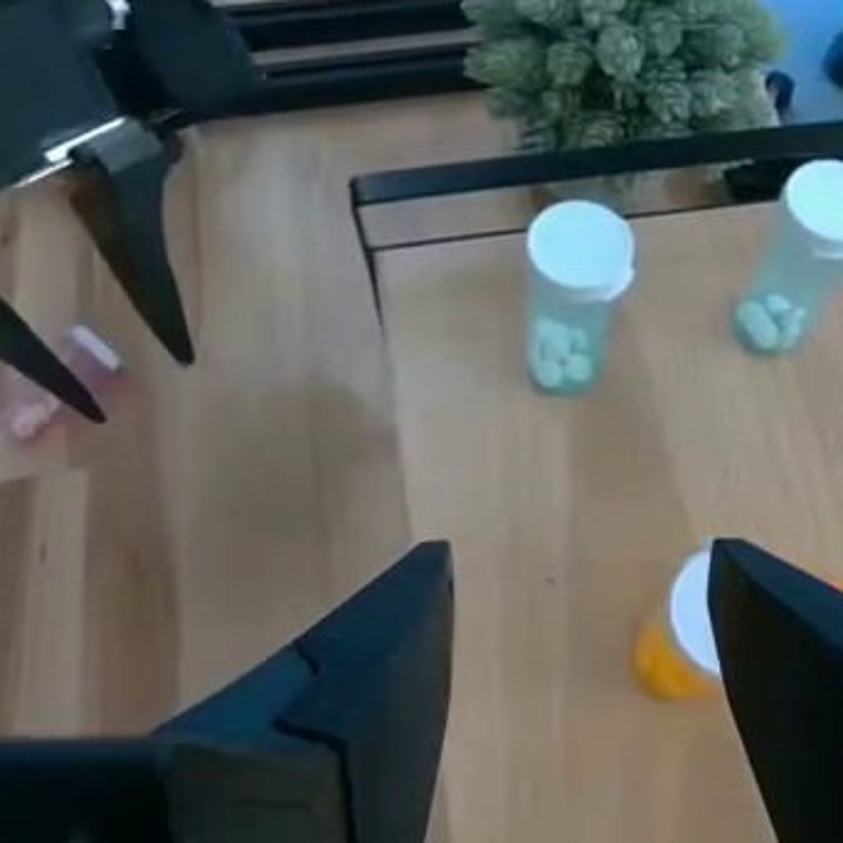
**Question:** The white bottle cap near [582, 235] is how far from the camera?
**Answer:** 19.6 cm

**Question:** The white bottle cap near [582, 235]: how wide?
**Answer:** 2.5 cm

